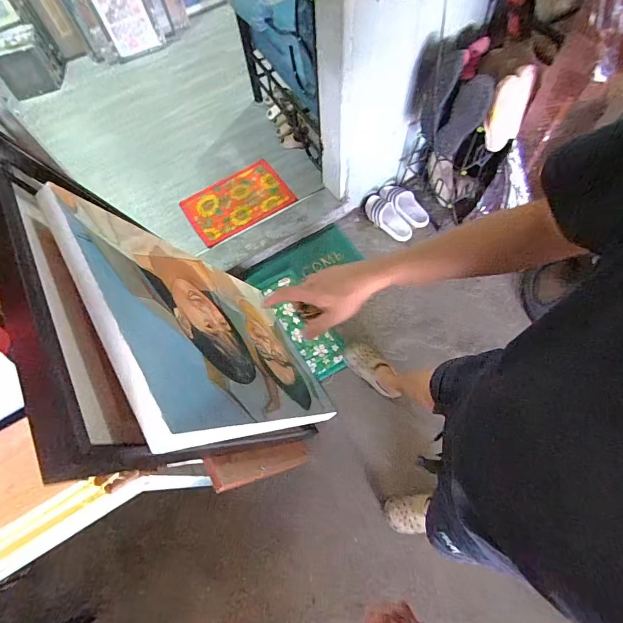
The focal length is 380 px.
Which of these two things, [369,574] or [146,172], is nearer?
[369,574]

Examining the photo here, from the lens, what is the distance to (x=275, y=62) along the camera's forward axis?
5.852 ft

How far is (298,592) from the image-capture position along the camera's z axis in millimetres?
1254

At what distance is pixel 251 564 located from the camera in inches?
49.98

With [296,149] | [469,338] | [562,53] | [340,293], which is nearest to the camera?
[340,293]

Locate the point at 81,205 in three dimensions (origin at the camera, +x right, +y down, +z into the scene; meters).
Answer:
(-0.493, -0.228, 0.825)

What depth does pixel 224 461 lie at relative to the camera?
0.831 m

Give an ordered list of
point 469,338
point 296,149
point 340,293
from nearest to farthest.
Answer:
point 340,293 → point 469,338 → point 296,149

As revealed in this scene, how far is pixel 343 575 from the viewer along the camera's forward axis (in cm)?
126.6

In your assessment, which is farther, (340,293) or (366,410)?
(366,410)

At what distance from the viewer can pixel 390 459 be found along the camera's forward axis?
133.5 centimetres

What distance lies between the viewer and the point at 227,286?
1.301 metres

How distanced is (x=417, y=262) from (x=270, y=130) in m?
1.825

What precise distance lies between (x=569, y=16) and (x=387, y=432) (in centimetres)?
152.3

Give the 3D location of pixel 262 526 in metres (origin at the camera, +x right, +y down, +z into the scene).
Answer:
(-0.167, 0.741, 1.305)

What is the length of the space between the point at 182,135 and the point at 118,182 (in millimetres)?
438

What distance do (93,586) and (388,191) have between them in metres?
1.868

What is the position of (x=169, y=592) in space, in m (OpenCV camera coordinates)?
(-0.457, 0.909, 1.231)

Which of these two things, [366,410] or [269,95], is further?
[269,95]

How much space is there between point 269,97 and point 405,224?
1.032 metres

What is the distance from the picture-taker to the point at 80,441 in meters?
0.540

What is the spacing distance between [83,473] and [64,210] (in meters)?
0.518

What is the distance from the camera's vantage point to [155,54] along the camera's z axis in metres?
2.290
